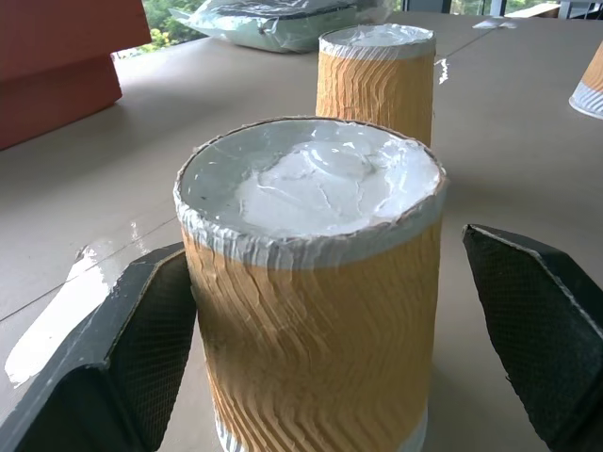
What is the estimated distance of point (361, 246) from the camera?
0.063 meters

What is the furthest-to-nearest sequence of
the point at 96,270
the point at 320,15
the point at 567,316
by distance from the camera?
1. the point at 320,15
2. the point at 96,270
3. the point at 567,316

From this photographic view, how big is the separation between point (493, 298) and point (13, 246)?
0.742ft

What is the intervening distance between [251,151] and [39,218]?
0.619ft

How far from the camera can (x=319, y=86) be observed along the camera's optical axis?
19.3 cm

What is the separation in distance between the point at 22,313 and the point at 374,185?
6.47 inches

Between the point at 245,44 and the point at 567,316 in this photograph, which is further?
the point at 245,44

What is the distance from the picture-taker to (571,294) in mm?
61

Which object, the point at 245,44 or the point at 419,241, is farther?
the point at 245,44

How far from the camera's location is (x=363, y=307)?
0.068 m

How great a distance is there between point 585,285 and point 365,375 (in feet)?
0.138

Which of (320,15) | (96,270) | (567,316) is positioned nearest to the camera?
(567,316)

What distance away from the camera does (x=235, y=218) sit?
67 mm

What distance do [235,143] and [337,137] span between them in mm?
26

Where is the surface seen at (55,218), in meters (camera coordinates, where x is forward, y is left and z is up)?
(0.213, 0.143, 0.005)

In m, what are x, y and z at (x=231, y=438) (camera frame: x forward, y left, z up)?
(0.089, 0.017, -0.051)

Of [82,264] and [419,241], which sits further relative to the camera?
[82,264]

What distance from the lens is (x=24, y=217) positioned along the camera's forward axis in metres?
0.217

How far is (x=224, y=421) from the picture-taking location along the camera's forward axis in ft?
0.289

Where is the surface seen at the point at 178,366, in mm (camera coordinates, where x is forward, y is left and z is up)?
(81, 27, -31)

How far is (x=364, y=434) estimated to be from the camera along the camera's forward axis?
0.079 m

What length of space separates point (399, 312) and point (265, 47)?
484mm

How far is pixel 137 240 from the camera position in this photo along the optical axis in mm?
192
